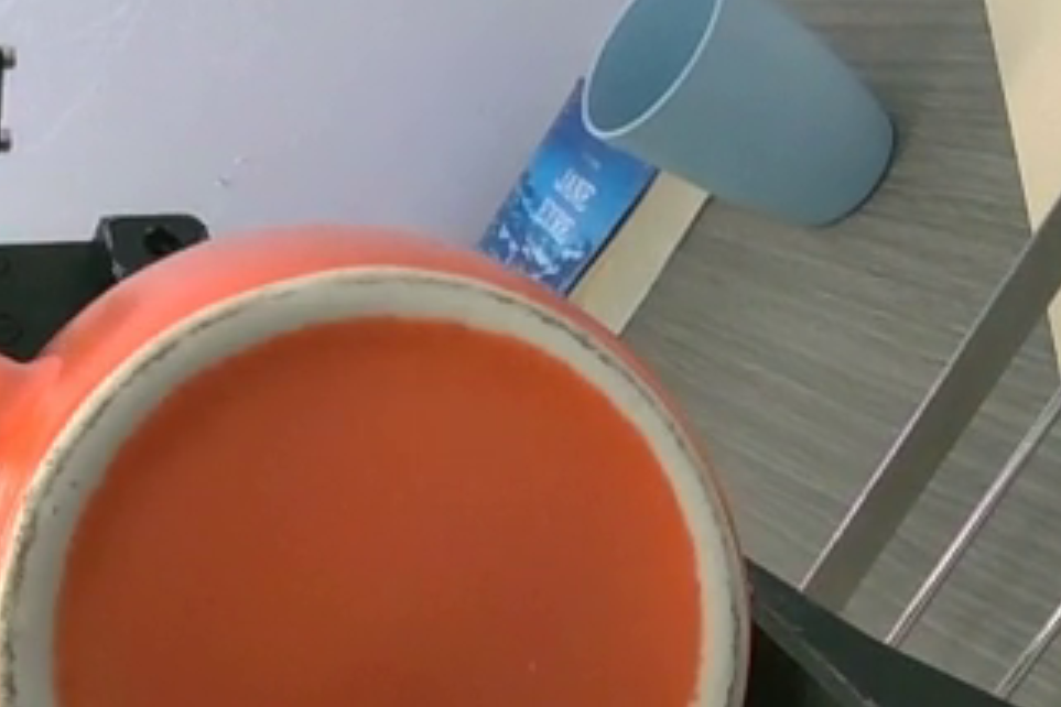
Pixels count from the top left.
If a tape measure were stretched from the blue book to the orange-red mug, which way would it unroll in the image, right or left?
A. right
B. left
Answer: B
Which side of the orange-red mug is the blue book not on, left or right?
A. right
B. left
Answer: B
Suppose both were swapped for identical balls at the same spots. Which ball would appear larger, the orange-red mug or the blue book?
A. the blue book
B. the orange-red mug
Answer: B
